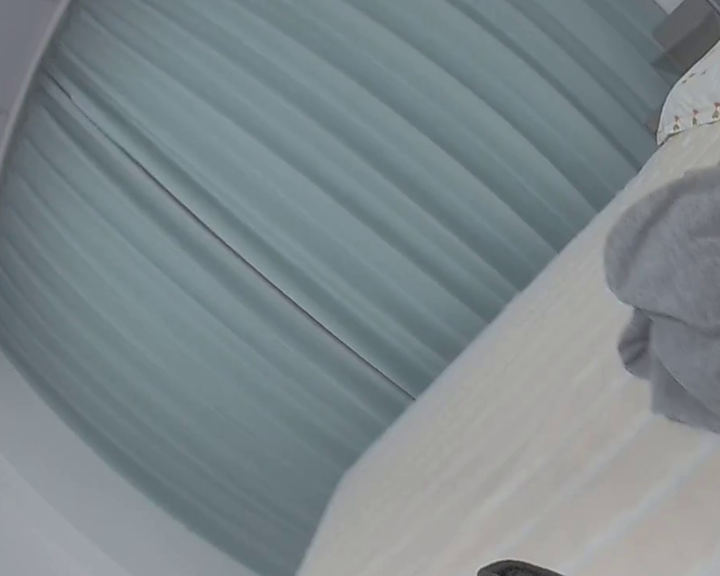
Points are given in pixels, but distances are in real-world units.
pixel <661, 513> → pixel <422, 180> length - 1.3 meters
pixel <549, 17> vs pixel <659, 314> depth delta - 1.0 meters
lens-to-pixel <179, 211> distance - 1.7 meters
